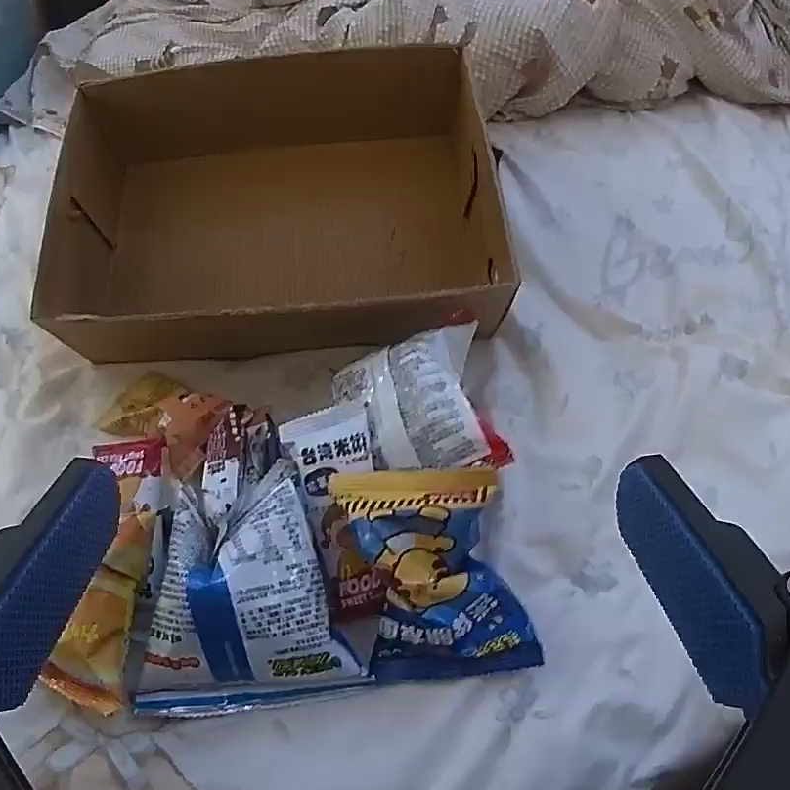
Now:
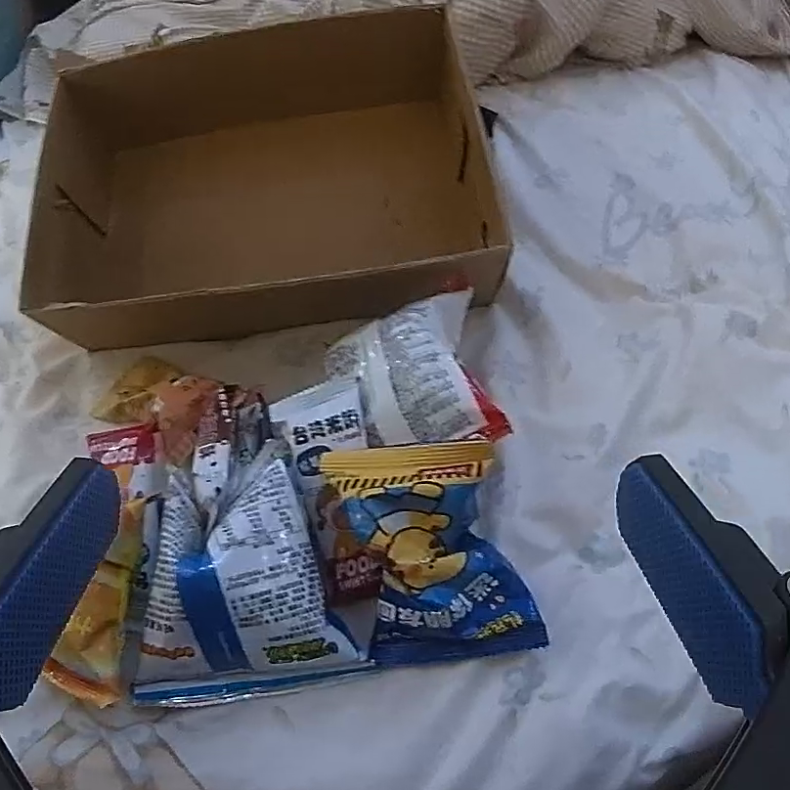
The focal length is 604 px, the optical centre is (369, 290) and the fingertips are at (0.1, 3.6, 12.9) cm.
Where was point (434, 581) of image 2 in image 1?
[438, 600]
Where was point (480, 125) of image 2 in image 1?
[491, 164]
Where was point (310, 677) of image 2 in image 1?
[311, 690]
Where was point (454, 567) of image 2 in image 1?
[457, 587]
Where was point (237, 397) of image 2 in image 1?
[245, 416]
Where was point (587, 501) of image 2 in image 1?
[581, 529]
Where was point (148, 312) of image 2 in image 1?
[156, 328]
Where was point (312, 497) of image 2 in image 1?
[318, 516]
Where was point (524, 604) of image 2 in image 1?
[521, 625]
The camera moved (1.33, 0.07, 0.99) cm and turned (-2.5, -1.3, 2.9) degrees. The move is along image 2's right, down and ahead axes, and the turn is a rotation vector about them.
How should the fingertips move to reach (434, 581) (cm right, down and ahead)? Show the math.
Match in image 1: (438, 600)
Lens distortion: too large to triangulate
Depth: about 21.5 cm
Right of the camera: about 2.5 cm
Down from the camera: about 11.3 cm
Offset = (right, down, depth) - fingertips = (2.5, 11.3, 21.5) - (0.1, 3.6, 12.9) = (2.4, 7.7, 8.6) cm
Between the fingers? no
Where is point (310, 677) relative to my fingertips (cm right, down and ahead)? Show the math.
Match in image 1: (311, 690)
Lens distortion: too large to triangulate
Depth: about 21.4 cm
Right of the camera: about -2.5 cm
Down from the camera: about 16.2 cm
Offset = (right, down, depth) - fingertips = (-2.5, 16.2, 21.4) - (0.1, 3.6, 12.9) = (-2.6, 12.6, 8.5) cm
Between the fingers? no
